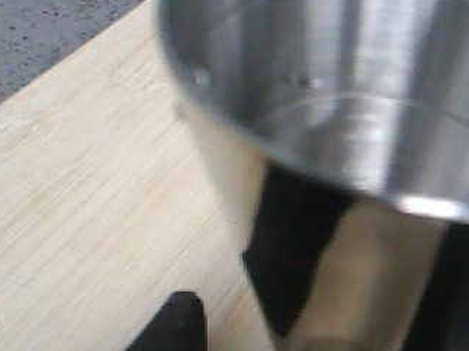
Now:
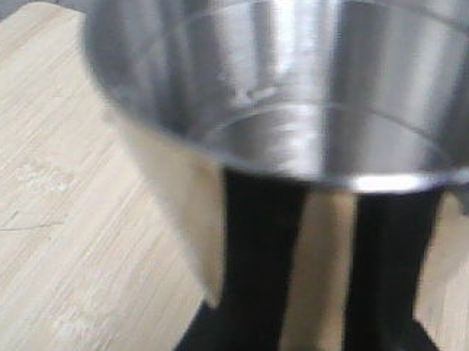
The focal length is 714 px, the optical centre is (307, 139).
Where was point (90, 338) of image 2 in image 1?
hidden
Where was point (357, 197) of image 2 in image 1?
moved
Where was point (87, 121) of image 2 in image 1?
hidden
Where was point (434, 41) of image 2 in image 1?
moved
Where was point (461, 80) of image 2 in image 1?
moved
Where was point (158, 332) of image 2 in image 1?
hidden
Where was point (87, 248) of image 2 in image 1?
hidden
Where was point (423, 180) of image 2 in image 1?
moved
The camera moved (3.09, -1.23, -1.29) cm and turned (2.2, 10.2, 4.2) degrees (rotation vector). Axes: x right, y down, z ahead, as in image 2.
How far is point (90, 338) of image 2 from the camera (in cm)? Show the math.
Same point in image 1: hidden, so can't triangulate
Depth by eye ≈ 19.1 cm
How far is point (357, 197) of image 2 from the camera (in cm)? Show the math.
Same point in image 1: it moved, so can't triangulate
Depth by eye ≈ 6.1 cm
